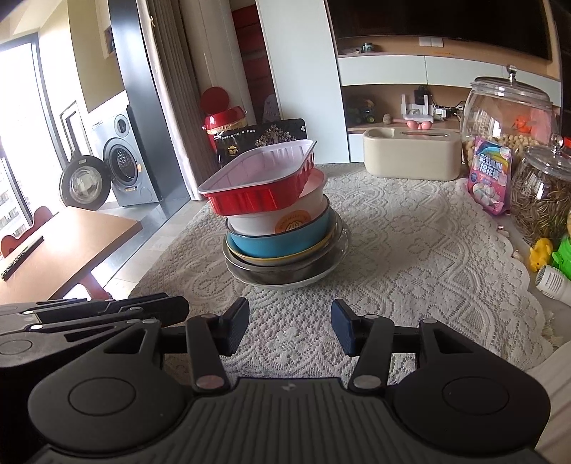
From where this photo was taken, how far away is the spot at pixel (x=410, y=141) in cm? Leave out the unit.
51.9
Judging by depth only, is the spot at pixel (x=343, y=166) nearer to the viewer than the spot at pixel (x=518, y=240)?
no
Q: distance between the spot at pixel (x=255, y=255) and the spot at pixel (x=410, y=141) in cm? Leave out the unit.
43.6
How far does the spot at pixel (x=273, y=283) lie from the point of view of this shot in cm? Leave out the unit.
33.1
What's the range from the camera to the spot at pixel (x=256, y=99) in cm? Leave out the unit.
188.4
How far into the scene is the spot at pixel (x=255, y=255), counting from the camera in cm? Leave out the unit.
32.4
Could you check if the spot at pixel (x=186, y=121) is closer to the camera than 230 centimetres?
yes
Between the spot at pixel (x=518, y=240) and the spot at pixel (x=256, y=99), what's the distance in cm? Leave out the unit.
201.2
